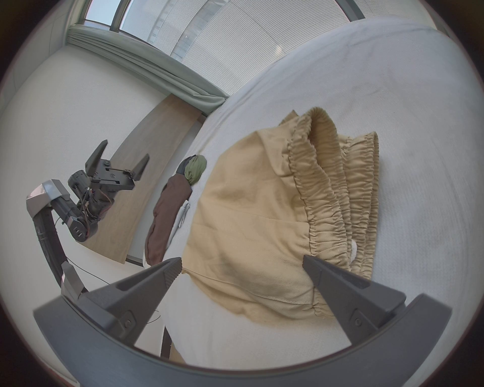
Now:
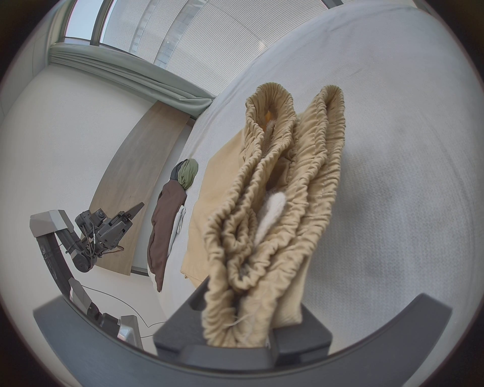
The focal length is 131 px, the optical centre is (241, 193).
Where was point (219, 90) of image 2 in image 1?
[233, 90]
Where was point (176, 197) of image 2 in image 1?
[181, 191]
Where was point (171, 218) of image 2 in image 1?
[174, 211]
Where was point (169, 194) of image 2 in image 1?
[173, 188]
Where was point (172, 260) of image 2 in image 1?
[171, 254]
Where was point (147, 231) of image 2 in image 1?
[147, 222]
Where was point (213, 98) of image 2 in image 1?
[226, 97]
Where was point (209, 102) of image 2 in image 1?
[222, 101]
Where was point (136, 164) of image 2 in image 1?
[143, 154]
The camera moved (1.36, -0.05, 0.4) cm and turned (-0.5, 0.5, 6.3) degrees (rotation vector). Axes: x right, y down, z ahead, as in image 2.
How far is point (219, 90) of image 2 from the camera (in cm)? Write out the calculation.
Same point in image 1: (233, 90)
Lens distortion: too large to triangulate
Depth ~ 106.3 cm
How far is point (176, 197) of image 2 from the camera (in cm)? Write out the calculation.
Same point in image 1: (181, 191)
Lens distortion: small
With the camera's turn undone = (181, 191) rotated by (0.5, -0.5, -6.3) degrees = (180, 197)
Disparity in x = 180 - 176 = 4 px, too small to triangulate
Depth ~ 44.0 cm
